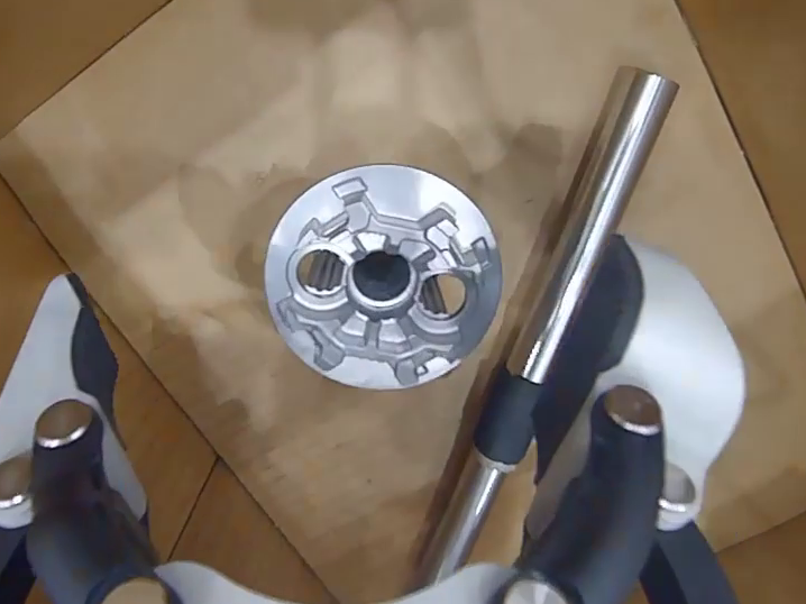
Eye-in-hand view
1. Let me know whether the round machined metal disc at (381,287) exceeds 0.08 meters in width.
No.
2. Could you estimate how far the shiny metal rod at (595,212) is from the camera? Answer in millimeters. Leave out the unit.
175
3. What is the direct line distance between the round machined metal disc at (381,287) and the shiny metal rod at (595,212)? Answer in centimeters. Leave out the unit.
8.2
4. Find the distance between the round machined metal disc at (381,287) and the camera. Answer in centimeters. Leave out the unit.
13.8
